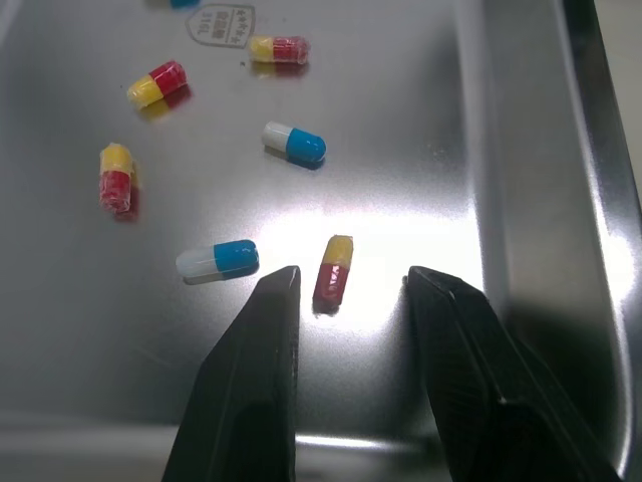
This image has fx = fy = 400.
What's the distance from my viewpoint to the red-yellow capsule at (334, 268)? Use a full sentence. The red-yellow capsule at (334, 268) has a depth from the camera of 100 mm.
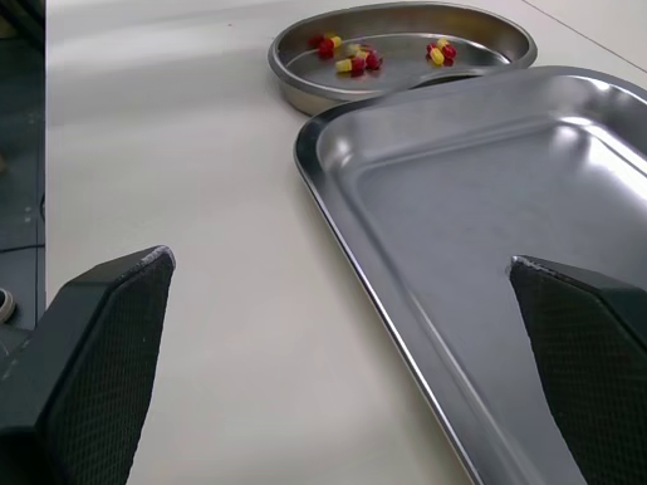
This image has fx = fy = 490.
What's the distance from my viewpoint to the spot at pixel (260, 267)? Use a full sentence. The spot at pixel (260, 267) has a depth from the camera of 210 mm.
